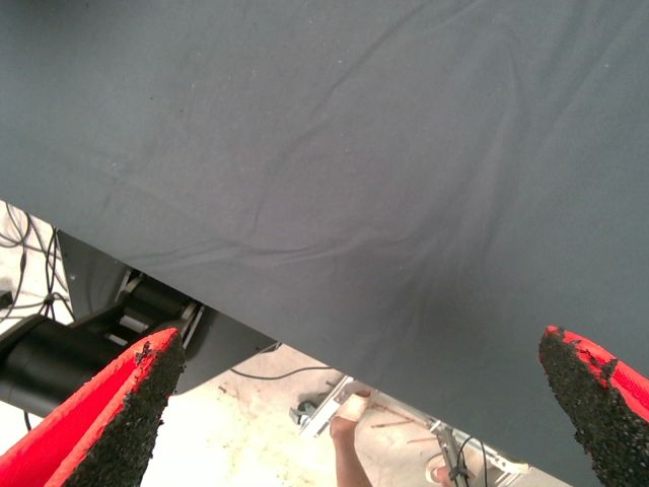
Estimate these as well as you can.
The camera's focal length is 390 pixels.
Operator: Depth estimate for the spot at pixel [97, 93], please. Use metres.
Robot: Close to 0.299 metres.
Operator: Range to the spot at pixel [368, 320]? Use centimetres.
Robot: It's about 35.0 centimetres away.
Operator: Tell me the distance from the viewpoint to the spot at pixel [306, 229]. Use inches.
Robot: Roughly 13.0 inches.
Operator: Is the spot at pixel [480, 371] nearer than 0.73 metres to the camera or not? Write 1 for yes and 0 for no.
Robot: 1
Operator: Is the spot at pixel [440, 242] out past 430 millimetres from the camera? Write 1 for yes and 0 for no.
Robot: 0
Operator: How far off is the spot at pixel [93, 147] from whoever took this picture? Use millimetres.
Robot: Close to 310 millimetres.
